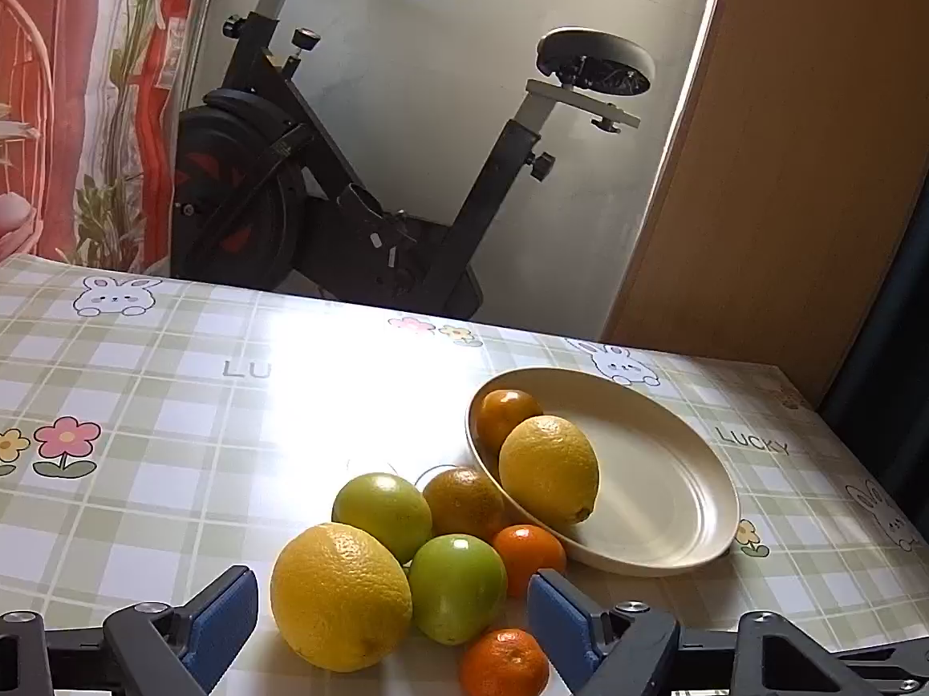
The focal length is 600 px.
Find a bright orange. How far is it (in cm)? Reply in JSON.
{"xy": [504, 667], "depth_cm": 22.3}
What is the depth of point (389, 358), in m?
0.446
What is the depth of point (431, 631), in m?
0.243
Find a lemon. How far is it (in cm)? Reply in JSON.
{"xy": [338, 591], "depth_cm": 21.2}
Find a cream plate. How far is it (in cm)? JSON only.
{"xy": [664, 515], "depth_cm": 35.2}
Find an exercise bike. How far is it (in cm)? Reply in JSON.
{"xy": [249, 222], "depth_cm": 115.7}
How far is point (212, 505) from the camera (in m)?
0.297
